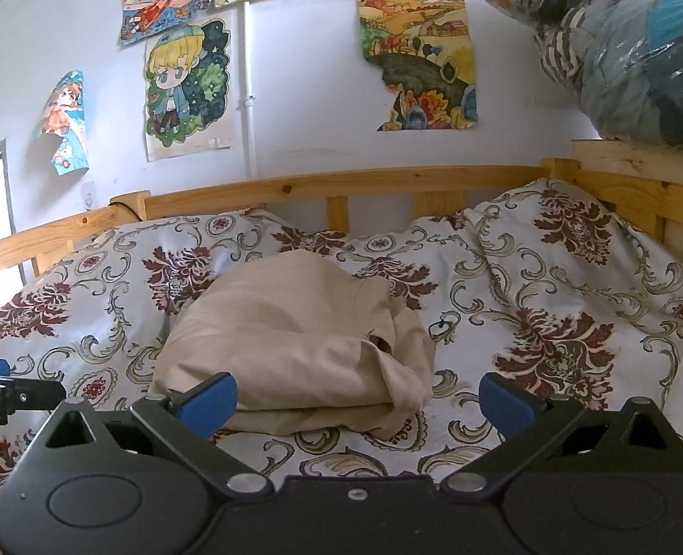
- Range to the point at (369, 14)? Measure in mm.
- Close to 737mm.
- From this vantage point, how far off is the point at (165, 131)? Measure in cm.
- It's about 86.5cm away.
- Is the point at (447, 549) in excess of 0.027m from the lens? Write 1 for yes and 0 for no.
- 1
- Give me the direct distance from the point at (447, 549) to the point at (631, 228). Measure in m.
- Approximately 0.659m.
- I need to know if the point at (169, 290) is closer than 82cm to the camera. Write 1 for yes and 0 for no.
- 1
